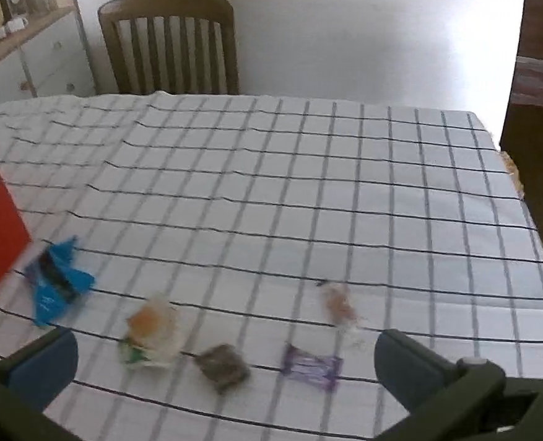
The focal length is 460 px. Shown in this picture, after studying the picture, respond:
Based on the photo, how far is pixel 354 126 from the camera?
0.58m

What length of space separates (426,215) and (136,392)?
32.0cm

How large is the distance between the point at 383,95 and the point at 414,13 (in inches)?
10.37

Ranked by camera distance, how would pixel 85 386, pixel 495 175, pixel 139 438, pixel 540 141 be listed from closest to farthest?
1. pixel 139 438
2. pixel 85 386
3. pixel 495 175
4. pixel 540 141

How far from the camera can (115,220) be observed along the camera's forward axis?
1.547 ft

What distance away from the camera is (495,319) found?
13.86 inches

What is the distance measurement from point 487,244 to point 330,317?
17.9cm

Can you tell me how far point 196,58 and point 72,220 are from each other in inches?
34.47

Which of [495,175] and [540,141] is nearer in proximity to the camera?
[495,175]

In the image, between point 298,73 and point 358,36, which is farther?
point 298,73

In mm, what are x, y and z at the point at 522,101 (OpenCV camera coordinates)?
(1360, -628, 2152)

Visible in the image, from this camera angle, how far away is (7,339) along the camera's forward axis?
1.170 feet

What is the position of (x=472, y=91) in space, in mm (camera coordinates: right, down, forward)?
(592, -372, 1217)

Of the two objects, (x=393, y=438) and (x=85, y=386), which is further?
(x=85, y=386)

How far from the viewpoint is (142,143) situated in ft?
1.91

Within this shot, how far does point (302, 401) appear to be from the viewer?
1.026 ft

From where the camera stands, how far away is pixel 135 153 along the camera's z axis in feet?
1.85

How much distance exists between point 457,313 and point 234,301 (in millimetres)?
190

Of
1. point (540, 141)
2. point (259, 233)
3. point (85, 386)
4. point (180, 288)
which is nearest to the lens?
point (85, 386)

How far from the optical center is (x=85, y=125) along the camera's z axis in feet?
2.07

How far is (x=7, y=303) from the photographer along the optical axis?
1.273 feet

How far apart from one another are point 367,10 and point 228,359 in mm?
1076

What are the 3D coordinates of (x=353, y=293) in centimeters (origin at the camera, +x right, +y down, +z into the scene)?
(7.0, 6.1, 38.5)
